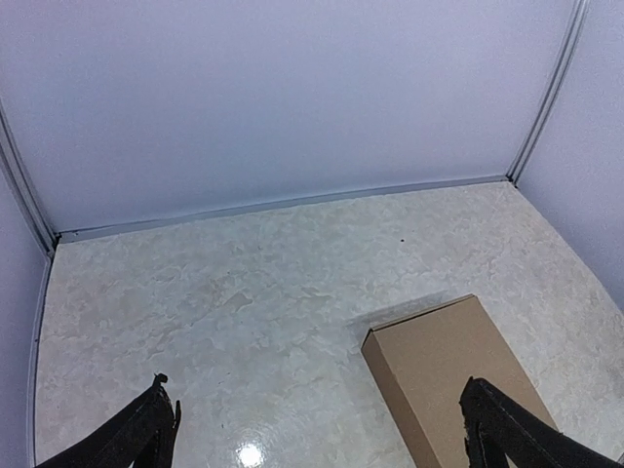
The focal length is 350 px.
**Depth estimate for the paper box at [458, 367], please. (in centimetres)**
That's 38.9 centimetres.

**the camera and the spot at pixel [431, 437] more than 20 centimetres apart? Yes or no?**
yes

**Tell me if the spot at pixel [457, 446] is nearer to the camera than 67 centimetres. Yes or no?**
yes

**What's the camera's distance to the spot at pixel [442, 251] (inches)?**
It's roughly 24.7 inches from the lens.

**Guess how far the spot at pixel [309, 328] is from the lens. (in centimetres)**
48.4 centimetres.

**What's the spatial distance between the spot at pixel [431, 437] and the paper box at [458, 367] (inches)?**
Best guess: 4.0 inches.

